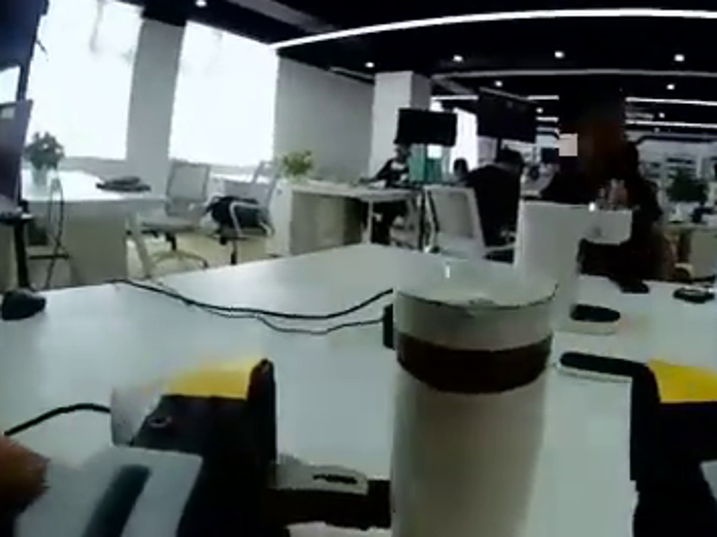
- distance camera to the spot at pixel (136, 73) (feet): 14
- the spot at pixel (223, 315) depth from viewpoint (feet): 2
- the spot at pixel (221, 213) distance from viewpoint (feet): 10
- the spot at pixel (349, 65) camera range (feet): 20
- the spot at pixel (606, 284) distance to camera (feet): 3
